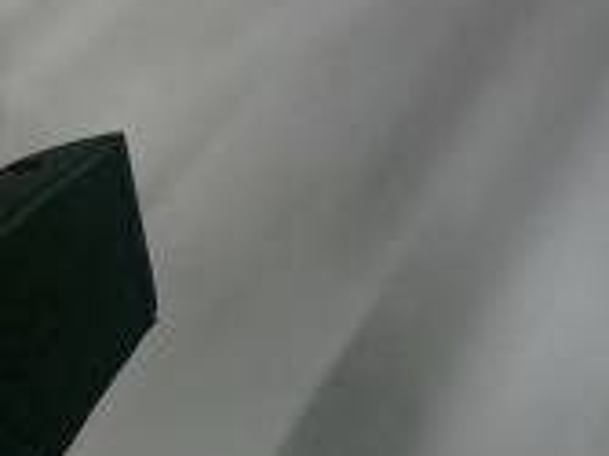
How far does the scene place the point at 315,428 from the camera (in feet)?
0.429

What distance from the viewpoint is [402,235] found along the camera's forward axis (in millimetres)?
143

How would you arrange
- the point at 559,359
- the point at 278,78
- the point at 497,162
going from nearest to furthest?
the point at 559,359 → the point at 497,162 → the point at 278,78

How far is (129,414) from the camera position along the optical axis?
0.462ft

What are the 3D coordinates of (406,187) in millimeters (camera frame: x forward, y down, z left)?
(148, -7, -19)

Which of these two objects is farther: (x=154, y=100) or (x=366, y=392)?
(x=154, y=100)

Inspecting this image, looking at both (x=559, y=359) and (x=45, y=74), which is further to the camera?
(x=45, y=74)

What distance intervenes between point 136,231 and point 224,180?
2.50 inches

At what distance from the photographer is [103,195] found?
0.090 metres

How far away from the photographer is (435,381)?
0.129 m

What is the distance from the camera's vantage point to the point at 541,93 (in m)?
0.150

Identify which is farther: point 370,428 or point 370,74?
point 370,74

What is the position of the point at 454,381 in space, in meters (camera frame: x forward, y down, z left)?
(0.128, 0.025, -0.024)

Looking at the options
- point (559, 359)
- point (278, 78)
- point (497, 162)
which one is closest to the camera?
point (559, 359)

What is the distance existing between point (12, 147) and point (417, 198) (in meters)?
0.084

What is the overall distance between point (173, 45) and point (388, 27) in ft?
0.154

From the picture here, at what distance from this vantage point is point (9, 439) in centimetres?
7.6

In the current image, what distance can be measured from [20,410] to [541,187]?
3.74 inches

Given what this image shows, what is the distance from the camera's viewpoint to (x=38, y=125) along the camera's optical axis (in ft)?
0.581

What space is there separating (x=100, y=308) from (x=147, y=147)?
0.083 m

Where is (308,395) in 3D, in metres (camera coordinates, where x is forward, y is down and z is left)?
(0.134, 0.027, -0.001)

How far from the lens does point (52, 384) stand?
82 millimetres

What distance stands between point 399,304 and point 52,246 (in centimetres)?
6.9
